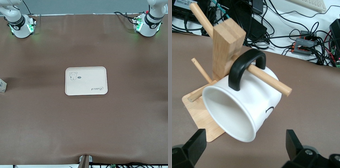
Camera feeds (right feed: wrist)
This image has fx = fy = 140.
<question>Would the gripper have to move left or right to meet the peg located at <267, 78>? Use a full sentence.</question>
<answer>The lateral correction needed for the peg located at <267, 78> is to the right.</answer>
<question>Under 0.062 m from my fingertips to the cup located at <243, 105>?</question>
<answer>yes</answer>
